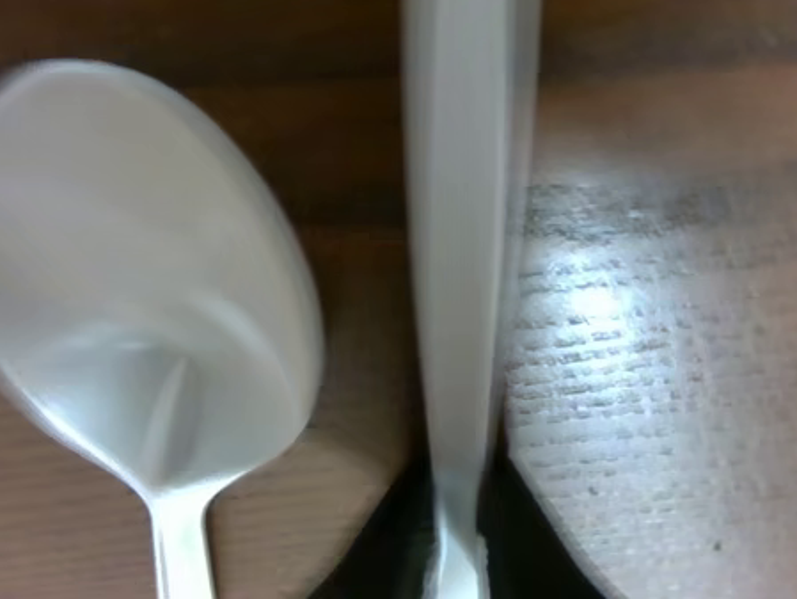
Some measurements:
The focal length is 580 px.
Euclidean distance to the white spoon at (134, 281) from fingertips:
0.056 m
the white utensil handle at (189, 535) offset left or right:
Left: 0.045 m
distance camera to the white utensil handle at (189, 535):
0.101 m
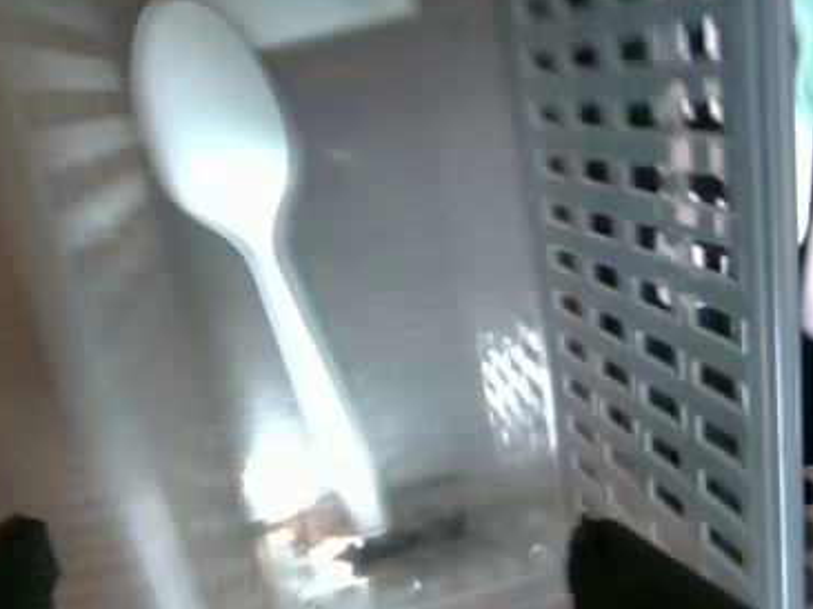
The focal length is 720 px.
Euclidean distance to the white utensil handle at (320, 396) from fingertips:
0.123 m
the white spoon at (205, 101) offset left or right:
Left: 0.024 m
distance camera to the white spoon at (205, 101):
0.182 m
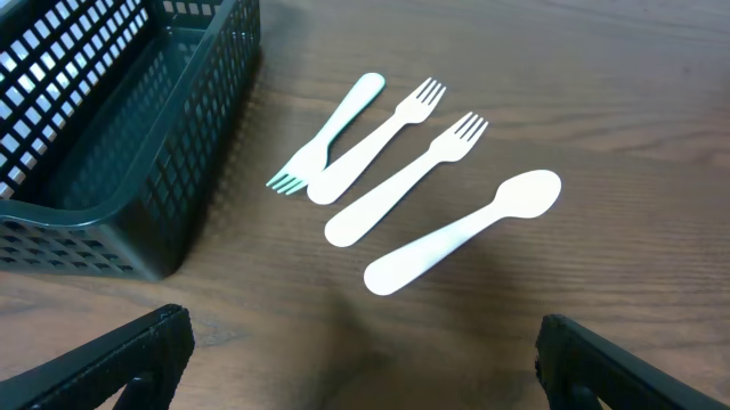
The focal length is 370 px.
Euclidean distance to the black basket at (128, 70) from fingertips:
0.333 m
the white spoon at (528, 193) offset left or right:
Right: 0.120 m
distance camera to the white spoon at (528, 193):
0.269 m
